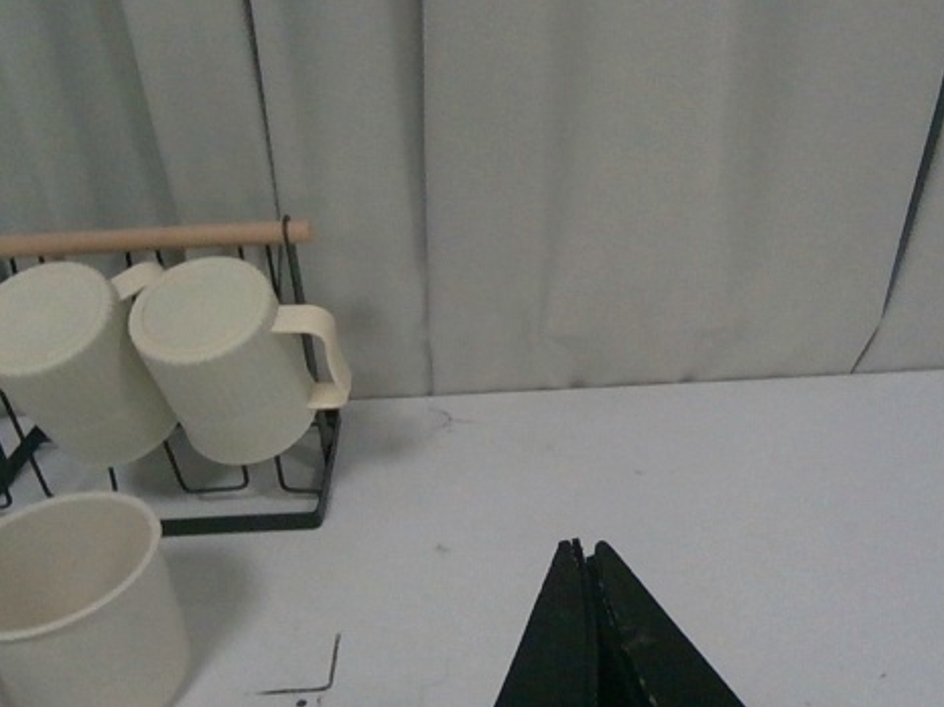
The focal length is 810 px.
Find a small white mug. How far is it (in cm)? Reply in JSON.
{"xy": [49, 330], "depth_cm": 40.8}
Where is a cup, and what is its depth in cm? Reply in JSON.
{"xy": [59, 594], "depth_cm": 40.7}
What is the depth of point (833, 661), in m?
0.414
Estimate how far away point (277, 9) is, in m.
0.442
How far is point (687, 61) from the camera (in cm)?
49.0
